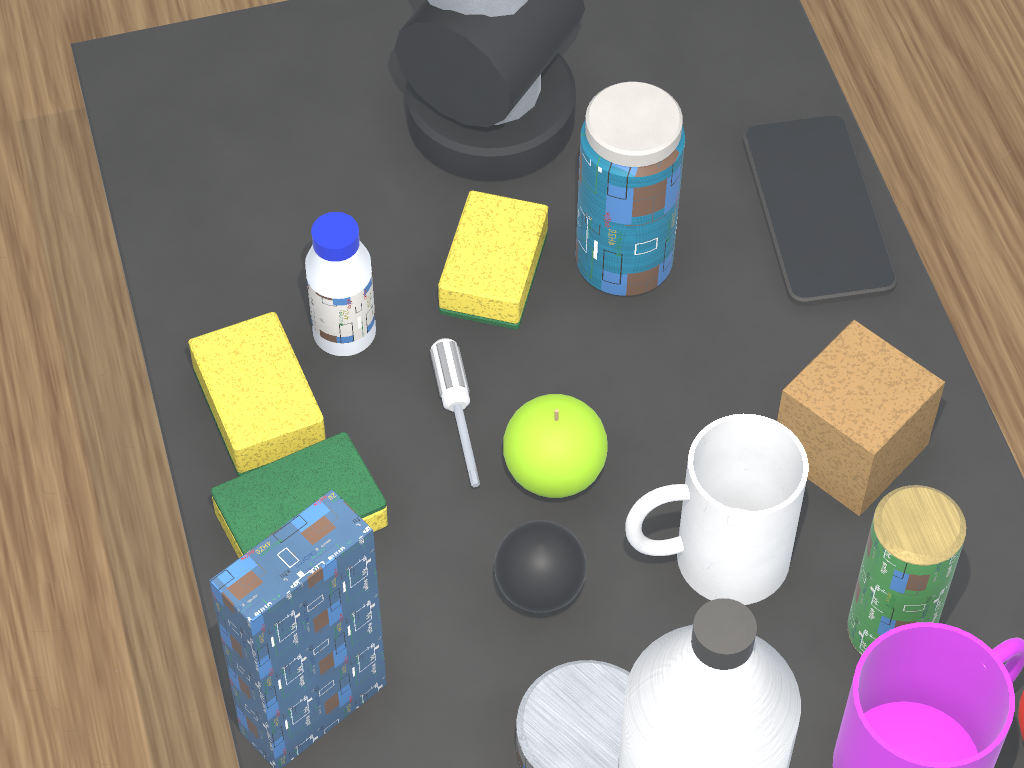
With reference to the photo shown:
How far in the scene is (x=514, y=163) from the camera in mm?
1662

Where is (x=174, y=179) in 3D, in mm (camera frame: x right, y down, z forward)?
(-237, -143, 1679)

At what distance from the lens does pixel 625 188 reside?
1.522m

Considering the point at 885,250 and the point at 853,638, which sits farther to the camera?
the point at 885,250

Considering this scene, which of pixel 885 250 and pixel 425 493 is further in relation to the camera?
pixel 885 250

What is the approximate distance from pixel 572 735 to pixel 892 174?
1.285 m

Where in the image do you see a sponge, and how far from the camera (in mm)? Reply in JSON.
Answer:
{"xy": [256, 392], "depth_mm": 1534}

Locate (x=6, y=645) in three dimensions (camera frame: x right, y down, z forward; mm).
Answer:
(-472, 244, 2234)

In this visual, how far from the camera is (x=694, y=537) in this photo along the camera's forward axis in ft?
4.761

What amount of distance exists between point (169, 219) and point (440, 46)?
9.05 inches

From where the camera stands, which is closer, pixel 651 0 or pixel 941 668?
pixel 941 668

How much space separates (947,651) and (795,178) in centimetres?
41.4

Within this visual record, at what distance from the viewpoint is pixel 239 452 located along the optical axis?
4.968ft

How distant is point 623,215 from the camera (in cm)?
154.5

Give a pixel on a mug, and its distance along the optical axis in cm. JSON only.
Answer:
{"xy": [724, 535], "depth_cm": 142.4}

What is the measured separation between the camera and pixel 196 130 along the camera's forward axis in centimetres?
170.4

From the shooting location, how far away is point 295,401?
60.23 inches

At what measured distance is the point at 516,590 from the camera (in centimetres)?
145.2

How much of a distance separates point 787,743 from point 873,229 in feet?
1.827
